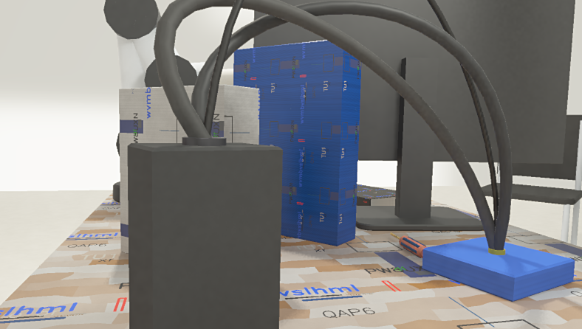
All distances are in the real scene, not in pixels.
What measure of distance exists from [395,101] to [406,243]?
28.2 cm

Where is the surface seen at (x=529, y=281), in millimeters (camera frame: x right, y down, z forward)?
(233, 115, 440)

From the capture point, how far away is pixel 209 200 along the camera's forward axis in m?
0.28

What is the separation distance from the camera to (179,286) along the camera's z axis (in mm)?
274

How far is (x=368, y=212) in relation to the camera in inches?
31.73

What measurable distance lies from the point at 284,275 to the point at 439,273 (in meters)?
0.17

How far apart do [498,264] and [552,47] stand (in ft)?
1.69

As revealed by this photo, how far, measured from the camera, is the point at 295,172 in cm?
64.7

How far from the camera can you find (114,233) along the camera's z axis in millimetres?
658

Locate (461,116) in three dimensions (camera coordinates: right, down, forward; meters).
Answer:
(0.299, -0.083, 0.788)

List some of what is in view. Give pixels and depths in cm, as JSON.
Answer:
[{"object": "box", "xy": [309, 132], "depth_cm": 62.8}, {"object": "screwdriver", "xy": [411, 245], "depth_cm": 58.3}]

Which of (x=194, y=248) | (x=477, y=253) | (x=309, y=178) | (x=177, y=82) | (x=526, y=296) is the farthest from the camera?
(x=309, y=178)

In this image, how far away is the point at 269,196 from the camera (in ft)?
0.99

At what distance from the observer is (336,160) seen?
23.85 inches

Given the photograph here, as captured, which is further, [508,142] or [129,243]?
[508,142]

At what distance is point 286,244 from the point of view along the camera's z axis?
61.9cm

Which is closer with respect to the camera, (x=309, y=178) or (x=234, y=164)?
(x=234, y=164)

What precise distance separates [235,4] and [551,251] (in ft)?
1.79
